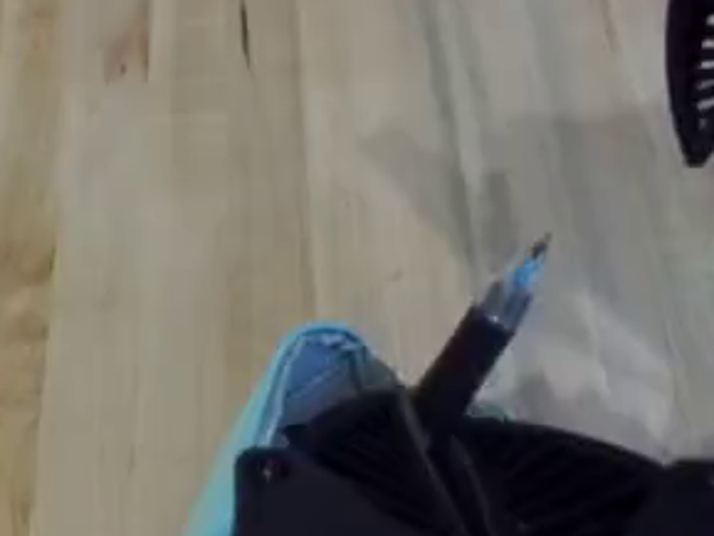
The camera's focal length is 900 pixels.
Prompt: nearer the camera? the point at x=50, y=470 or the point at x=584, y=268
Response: point at x=50, y=470

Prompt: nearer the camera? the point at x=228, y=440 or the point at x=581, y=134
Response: point at x=228, y=440

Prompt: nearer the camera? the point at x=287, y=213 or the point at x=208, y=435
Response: point at x=208, y=435

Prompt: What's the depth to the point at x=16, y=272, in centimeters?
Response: 45.5

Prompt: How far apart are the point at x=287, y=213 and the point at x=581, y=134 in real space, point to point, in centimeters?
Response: 18.3

